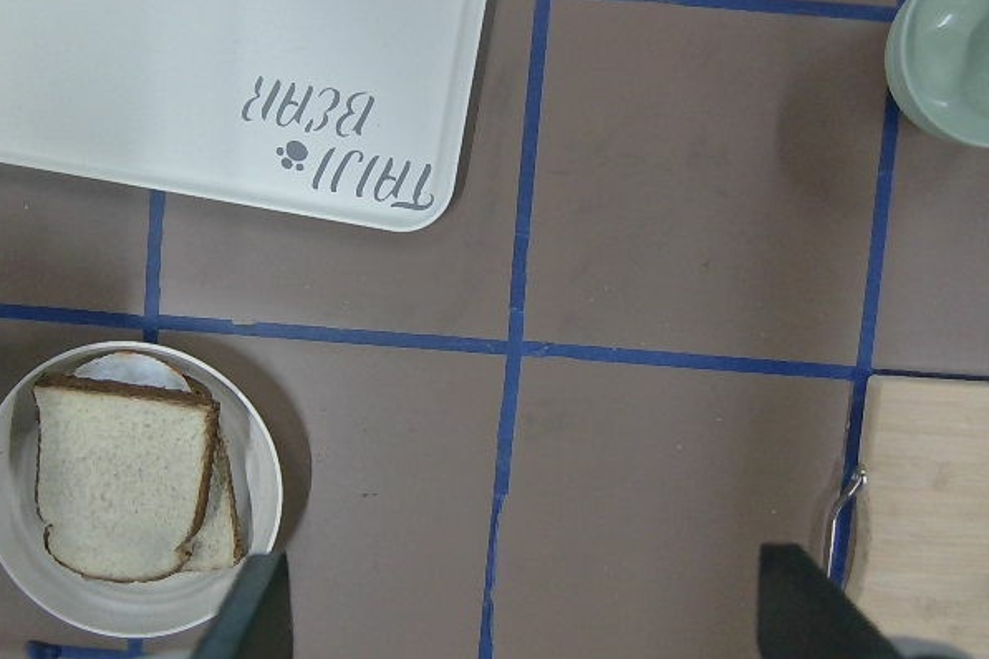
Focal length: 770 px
Operator: Right or left: which way to slide the gripper toward the bread at (125, 449)?
(1) right
(2) left
Robot: (2) left
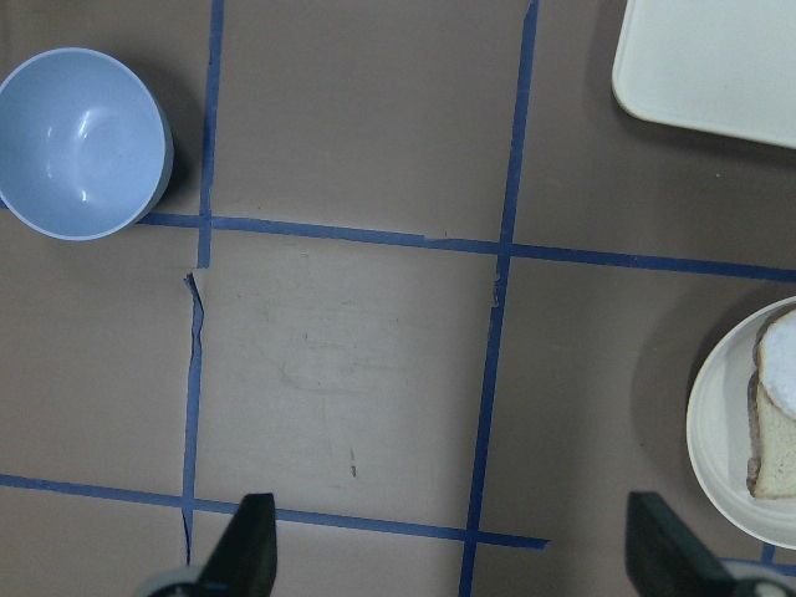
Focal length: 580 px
Operator: Right or left: which way to slide the gripper toward the bread at (772, 384)?
(1) right
(2) left
Robot: (1) right
